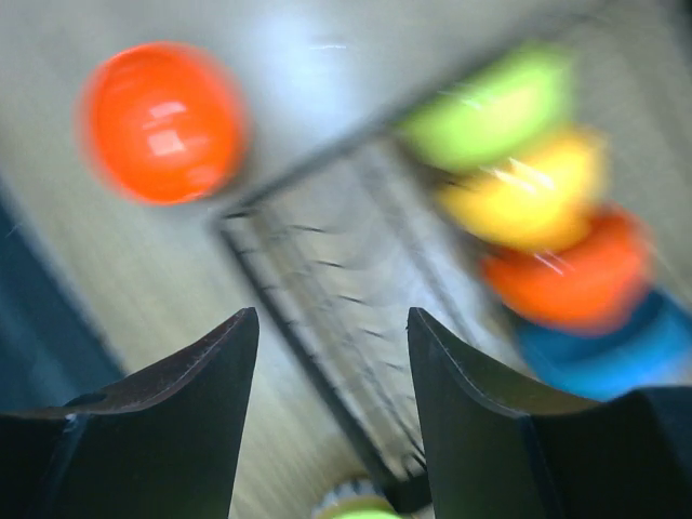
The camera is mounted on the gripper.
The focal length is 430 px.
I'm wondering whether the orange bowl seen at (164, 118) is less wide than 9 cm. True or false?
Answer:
False.
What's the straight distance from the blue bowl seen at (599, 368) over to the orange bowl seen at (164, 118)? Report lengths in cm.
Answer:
35.6 cm.
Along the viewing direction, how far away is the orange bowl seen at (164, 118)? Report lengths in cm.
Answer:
31.2 cm.
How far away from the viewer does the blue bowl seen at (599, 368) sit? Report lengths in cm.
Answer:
28.7 cm.
